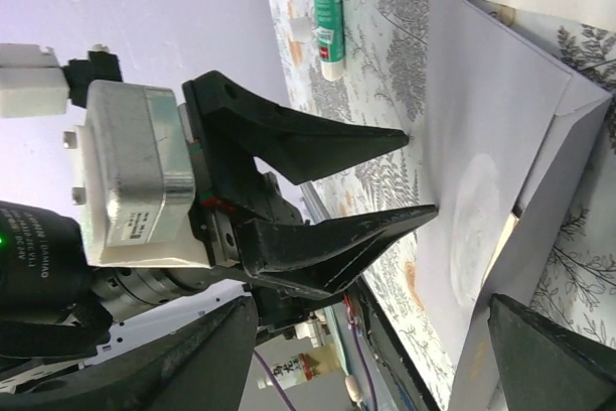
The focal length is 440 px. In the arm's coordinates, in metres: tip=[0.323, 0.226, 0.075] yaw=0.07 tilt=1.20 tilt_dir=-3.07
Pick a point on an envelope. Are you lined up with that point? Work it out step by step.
Envelope: at (516, 110)
Spot straight below the gripper: (502, 256)
Offset right in the picture: about -0.032 m (measured in the arm's xy plane; from this camera angle, the point appears right of the landing spot)
Offset up in the picture: about 0.038 m
Picture right, in the arm's axes = (cos(yaw), sin(yaw)) = (cos(0.07), sin(0.07)) = (0.998, 0.070)
Picture up, in the arm's axes = (-sin(yaw), cos(yaw)) = (-0.070, 0.998)
Move = offset right * picture right + offset up * picture up = -0.032 * (0.998, 0.070) + 0.038 * (-0.070, 0.998) = (-0.035, 0.036) m
Target = tip + move = (0.323, 0.226) + (-0.035, 0.036) = (0.288, 0.262) m
Distance to move = sqrt((-0.035)^2 + 0.036^2) = 0.050 m
Lined up (within 0.02 m)? 0.050 >= 0.02, so no
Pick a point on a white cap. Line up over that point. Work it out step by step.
White cap: at (300, 24)
Spot straight below the gripper: (502, 256)
Offset right in the picture: about -0.354 m
Offset up in the picture: about -0.056 m (measured in the arm's xy plane; from this camera angle, the point appears above the landing spot)
Picture right, in the arm's axes = (cos(yaw), sin(yaw)) = (cos(0.07), sin(0.07)) = (0.998, 0.070)
Picture up, in the arm's axes = (-sin(yaw), cos(yaw)) = (-0.070, 0.998)
Move = offset right * picture right + offset up * picture up = -0.354 * (0.998, 0.070) + (-0.056) * (-0.070, 0.998) = (-0.349, -0.081) m
Target = tip + move = (0.323, 0.226) + (-0.349, -0.081) = (-0.026, 0.145) m
Distance to move = sqrt((-0.349)^2 + (-0.081)^2) = 0.358 m
Lined up to begin with (within 0.02 m)? 0.358 >= 0.02, so no
